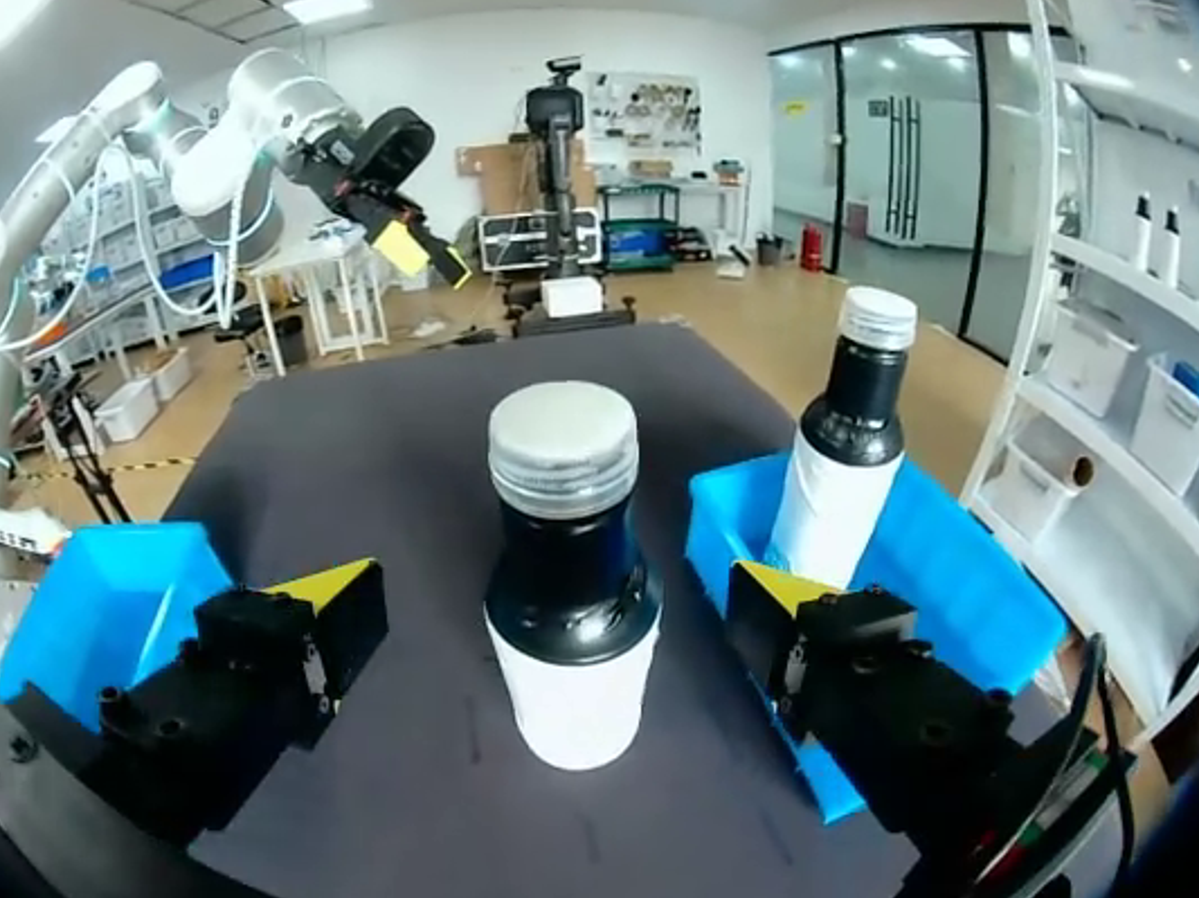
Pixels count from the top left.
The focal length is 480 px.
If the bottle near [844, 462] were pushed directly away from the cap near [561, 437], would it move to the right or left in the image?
right
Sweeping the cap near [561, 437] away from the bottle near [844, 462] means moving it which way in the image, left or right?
left
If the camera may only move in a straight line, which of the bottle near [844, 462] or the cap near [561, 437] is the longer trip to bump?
the bottle
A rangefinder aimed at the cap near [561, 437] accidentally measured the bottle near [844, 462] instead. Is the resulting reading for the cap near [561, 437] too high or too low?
too high
